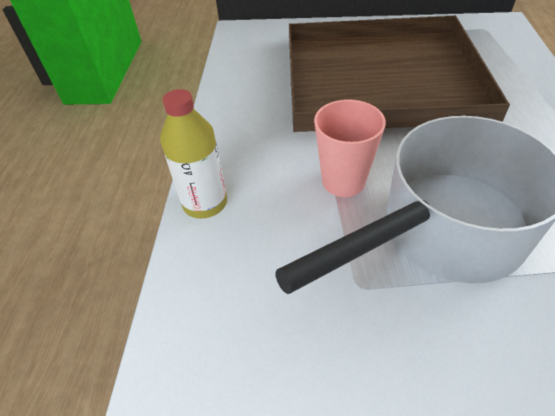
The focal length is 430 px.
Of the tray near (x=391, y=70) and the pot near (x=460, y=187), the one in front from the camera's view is the pot.
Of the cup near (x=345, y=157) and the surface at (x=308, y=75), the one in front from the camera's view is the cup near (x=345, y=157).
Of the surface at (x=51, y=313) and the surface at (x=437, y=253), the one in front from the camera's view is the surface at (x=437, y=253).
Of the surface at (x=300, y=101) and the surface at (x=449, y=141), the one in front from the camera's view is the surface at (x=449, y=141).
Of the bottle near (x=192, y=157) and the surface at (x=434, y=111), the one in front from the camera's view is the bottle near (x=192, y=157).
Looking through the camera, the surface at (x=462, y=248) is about 0.418 meters away.
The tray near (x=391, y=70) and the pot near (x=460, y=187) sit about 0.282 meters from each other.
